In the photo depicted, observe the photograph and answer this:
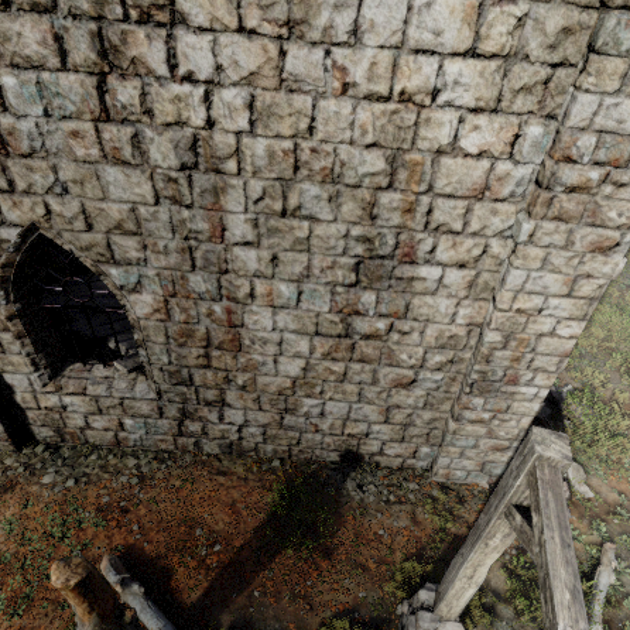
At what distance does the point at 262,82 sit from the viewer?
503cm

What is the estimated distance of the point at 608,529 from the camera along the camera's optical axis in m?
7.65

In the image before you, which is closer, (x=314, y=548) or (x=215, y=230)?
(x=215, y=230)

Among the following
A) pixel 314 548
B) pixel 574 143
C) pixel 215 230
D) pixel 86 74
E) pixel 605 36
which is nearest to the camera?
pixel 605 36

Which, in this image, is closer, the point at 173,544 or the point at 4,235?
the point at 4,235

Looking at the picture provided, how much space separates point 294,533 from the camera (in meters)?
7.28

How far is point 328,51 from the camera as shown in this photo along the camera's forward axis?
479 centimetres

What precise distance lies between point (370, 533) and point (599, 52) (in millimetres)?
7317

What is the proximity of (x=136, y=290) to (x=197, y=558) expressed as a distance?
4.50m

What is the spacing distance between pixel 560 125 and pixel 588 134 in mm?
302

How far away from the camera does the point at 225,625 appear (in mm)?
6535

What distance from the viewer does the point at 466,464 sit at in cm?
812

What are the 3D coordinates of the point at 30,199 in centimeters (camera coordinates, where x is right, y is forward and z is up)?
(-362, 608, 144)

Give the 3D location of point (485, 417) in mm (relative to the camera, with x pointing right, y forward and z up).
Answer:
(2862, 7343, -1736)

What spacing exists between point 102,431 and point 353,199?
677 cm

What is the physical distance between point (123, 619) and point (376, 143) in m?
5.61

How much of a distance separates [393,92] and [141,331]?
502 centimetres

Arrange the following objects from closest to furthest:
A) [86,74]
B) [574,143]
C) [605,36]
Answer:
[605,36]
[574,143]
[86,74]

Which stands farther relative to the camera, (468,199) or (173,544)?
(173,544)

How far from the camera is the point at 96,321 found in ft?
30.5

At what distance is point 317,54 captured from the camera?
482 centimetres

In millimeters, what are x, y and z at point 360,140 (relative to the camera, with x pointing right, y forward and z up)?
(531, 5272, 1944)

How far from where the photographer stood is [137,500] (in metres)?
8.16
